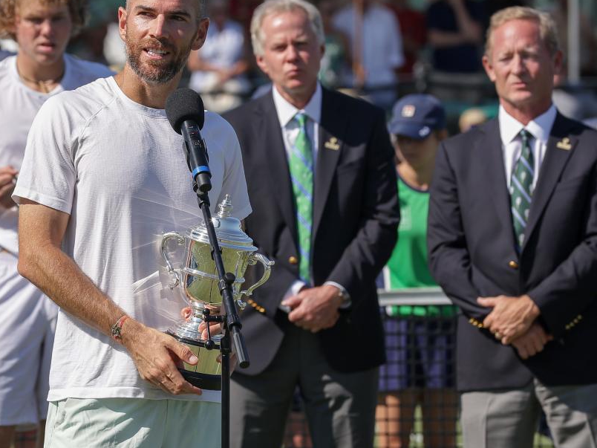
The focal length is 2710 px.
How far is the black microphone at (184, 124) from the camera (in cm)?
805.5
